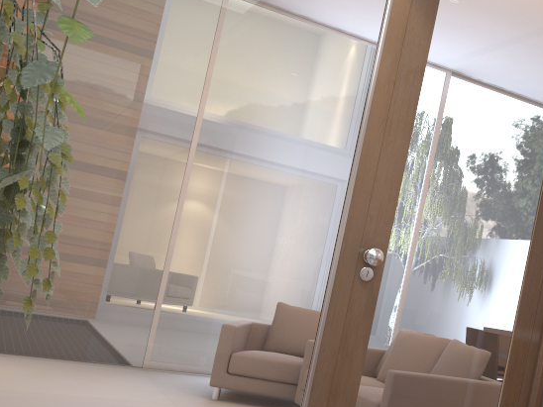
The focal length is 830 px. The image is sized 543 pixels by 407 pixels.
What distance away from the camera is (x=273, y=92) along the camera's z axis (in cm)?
351

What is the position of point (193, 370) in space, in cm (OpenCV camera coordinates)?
(-28, 64, 341)

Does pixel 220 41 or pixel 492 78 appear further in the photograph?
pixel 492 78

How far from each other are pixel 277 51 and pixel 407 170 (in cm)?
71

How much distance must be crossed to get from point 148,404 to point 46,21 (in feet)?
6.91

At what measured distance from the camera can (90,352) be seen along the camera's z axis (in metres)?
3.33

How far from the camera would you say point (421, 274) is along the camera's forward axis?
145 inches

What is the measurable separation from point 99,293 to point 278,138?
2.82ft

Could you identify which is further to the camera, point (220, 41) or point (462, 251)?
point (462, 251)

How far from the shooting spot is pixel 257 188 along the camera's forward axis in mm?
3487

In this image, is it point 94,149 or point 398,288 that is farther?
point 398,288

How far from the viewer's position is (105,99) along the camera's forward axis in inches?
132

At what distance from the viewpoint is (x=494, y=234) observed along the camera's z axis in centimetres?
377

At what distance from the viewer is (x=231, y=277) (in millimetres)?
3456

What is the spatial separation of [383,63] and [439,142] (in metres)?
0.41

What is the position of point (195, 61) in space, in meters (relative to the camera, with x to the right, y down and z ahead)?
(-0.26, -0.52, 3.44)

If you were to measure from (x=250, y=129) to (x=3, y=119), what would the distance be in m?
2.07

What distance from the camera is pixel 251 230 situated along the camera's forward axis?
3.48 m

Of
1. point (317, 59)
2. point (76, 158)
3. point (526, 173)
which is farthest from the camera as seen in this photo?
point (526, 173)

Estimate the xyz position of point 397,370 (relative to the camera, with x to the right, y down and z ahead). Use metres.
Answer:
(0.53, 0.72, 3.64)

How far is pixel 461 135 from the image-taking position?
12.2 feet

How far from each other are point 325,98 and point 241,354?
1070 mm

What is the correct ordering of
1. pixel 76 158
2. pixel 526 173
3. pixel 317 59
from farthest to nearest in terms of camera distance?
1. pixel 526 173
2. pixel 317 59
3. pixel 76 158
